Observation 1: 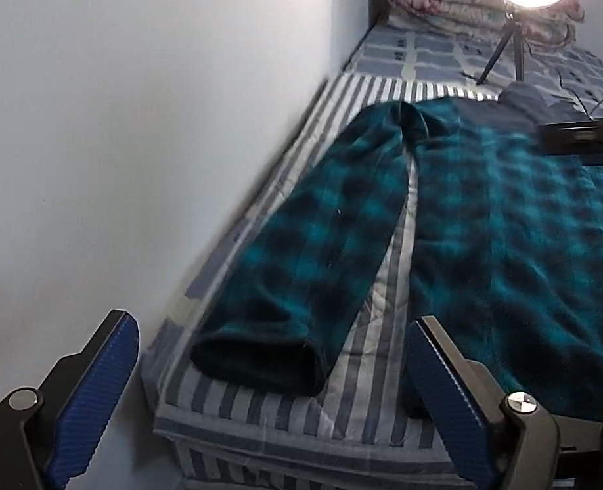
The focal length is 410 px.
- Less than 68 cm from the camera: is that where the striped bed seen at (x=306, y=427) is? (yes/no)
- Yes
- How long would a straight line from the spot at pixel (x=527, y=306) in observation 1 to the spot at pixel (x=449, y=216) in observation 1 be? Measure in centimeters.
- 15.0 cm
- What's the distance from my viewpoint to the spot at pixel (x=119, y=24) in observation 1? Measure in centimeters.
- 22.5 cm
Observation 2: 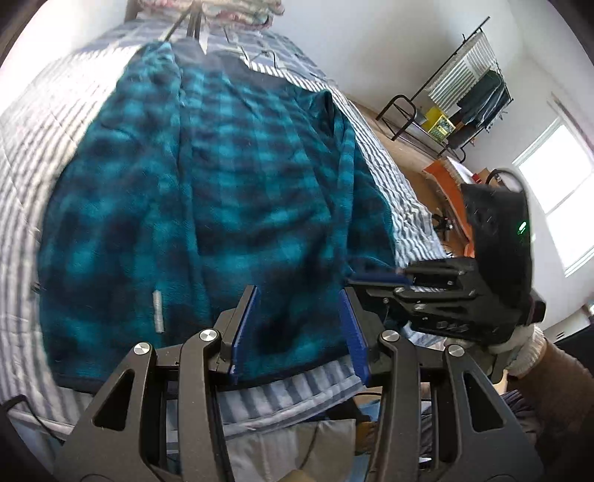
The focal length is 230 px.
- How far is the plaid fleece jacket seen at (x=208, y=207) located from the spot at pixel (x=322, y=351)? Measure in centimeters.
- 17.7 cm
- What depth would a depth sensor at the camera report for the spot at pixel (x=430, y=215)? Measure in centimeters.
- 45.8 cm
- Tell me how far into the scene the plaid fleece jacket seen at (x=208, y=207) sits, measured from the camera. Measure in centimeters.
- 21.4 cm
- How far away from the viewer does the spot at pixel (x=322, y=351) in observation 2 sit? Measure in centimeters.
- 19.6 cm
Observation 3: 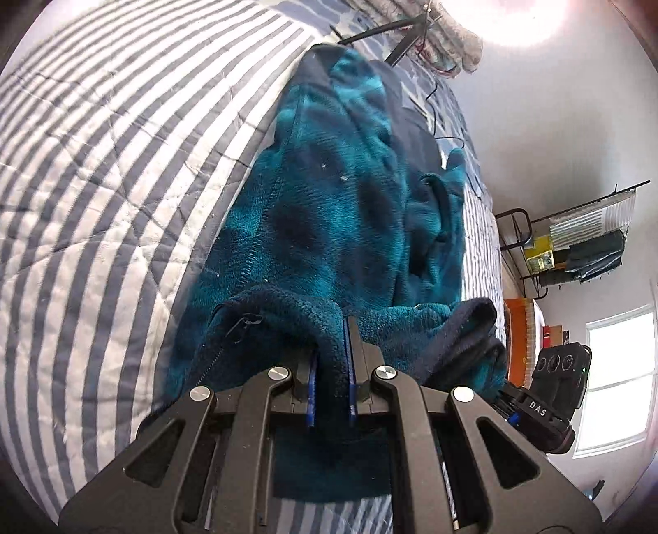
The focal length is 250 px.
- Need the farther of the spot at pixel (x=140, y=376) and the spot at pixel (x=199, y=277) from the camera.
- The spot at pixel (x=199, y=277)
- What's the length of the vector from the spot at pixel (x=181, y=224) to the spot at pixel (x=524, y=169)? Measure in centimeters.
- 223.6 cm
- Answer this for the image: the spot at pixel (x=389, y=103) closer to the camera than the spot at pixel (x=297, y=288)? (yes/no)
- No
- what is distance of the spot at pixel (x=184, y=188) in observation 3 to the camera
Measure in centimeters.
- 15.4 cm
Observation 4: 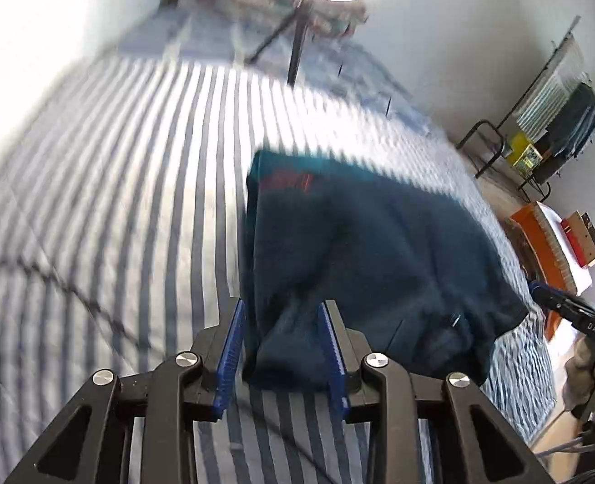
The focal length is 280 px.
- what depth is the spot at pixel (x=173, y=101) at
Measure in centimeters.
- 35.3 cm
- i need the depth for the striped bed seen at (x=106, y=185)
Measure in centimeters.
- 24.3 cm
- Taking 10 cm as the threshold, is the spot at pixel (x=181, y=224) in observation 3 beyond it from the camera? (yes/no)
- Yes
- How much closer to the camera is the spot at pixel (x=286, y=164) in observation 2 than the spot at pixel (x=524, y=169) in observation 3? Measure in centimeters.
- 118.7 cm
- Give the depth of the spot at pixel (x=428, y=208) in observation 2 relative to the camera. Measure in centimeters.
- 139.6 cm
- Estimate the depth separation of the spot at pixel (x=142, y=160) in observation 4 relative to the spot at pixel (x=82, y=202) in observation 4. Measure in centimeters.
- 5.9 cm
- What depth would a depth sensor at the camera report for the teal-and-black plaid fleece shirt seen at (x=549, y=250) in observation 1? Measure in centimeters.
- 40.8 cm
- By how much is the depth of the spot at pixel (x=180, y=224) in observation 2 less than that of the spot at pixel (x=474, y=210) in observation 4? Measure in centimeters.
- 39.5 cm
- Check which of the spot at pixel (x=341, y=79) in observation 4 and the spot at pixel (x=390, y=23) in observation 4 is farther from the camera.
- The spot at pixel (x=390, y=23) in observation 4
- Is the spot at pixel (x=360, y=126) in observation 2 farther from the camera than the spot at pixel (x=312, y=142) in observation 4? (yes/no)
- Yes
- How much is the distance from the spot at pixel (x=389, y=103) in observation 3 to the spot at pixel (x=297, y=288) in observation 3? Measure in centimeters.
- 30.4 cm
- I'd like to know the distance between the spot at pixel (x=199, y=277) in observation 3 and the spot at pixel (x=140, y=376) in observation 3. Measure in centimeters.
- 7.5 cm
